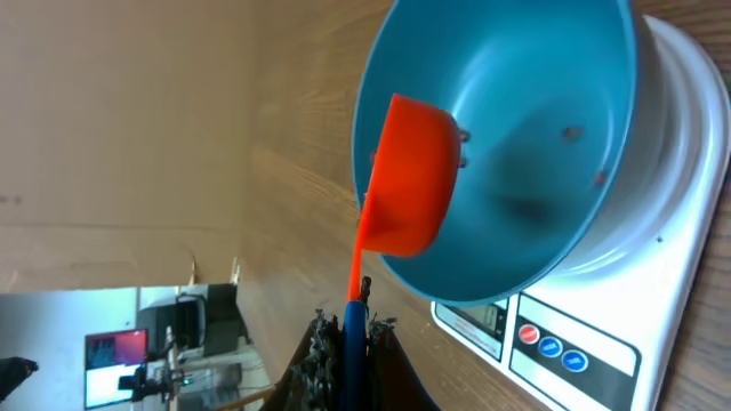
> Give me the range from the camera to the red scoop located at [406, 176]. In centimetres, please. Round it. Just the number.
12
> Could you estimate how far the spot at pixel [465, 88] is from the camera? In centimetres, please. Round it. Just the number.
24
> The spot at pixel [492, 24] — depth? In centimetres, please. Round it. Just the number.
20
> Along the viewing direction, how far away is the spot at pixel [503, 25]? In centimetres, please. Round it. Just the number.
20
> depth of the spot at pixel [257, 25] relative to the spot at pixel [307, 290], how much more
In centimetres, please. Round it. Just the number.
28
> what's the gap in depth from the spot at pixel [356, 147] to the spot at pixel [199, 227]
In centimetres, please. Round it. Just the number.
69
